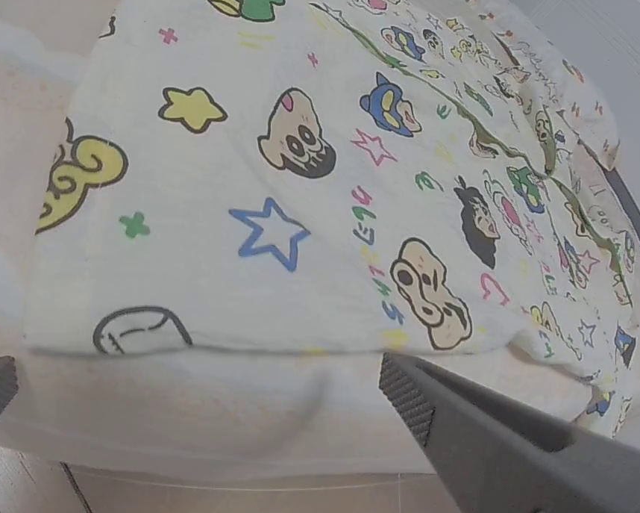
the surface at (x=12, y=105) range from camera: 8 cm
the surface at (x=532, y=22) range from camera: 121 cm
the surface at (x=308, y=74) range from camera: 17 cm
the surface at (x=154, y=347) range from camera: 10 cm
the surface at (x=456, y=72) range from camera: 40 cm
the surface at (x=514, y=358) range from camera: 22 cm
